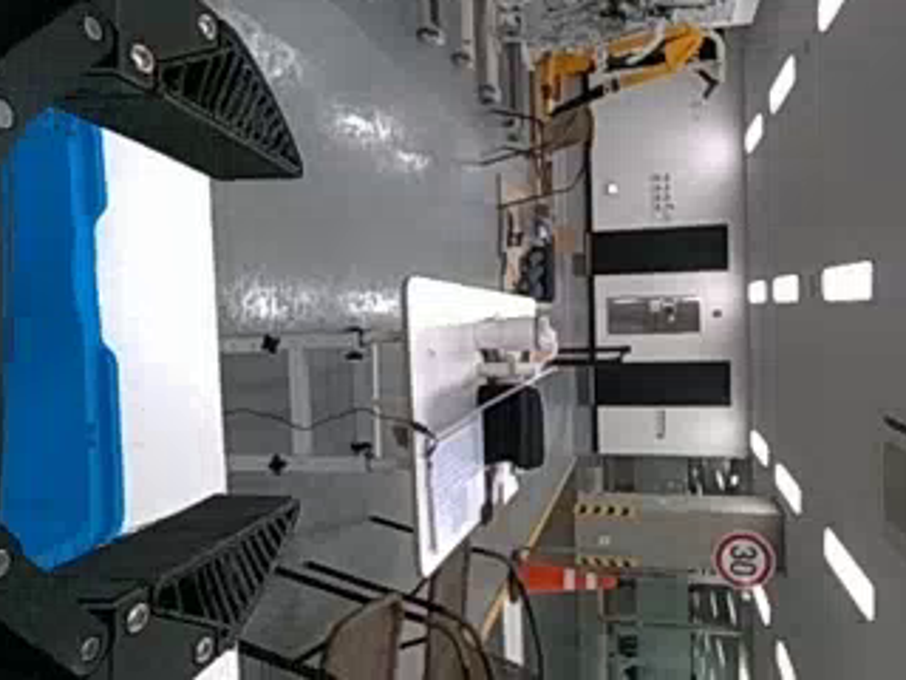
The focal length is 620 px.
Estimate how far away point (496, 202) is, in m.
4.65
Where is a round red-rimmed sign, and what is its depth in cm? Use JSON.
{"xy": [746, 556], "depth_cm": 467.8}
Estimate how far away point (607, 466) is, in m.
9.35
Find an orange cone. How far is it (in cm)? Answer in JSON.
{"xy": [550, 579], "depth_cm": 476.0}
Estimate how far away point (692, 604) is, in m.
8.96
